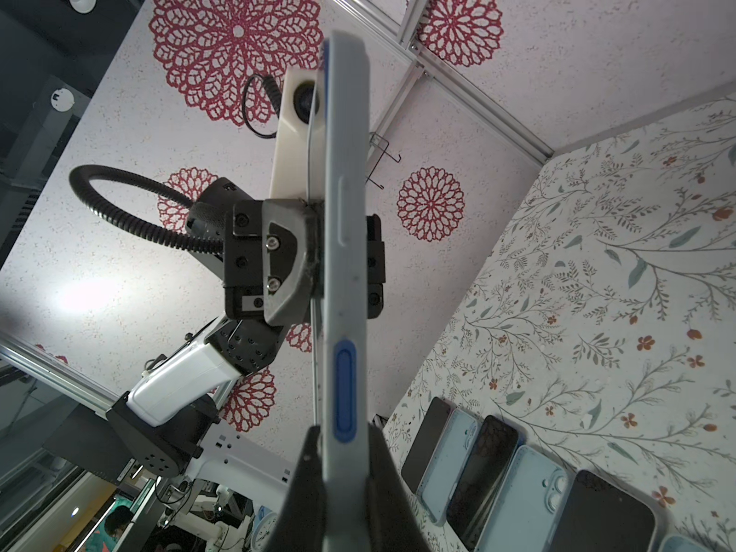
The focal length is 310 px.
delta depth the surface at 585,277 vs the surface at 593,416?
10.7 centimetres
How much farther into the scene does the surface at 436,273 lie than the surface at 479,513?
39.2 centimetres
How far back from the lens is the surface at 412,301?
79.2 centimetres
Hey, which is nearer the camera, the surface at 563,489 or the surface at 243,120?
The surface at 563,489
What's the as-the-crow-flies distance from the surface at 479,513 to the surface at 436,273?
48.5 centimetres
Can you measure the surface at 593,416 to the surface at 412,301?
46.7 centimetres
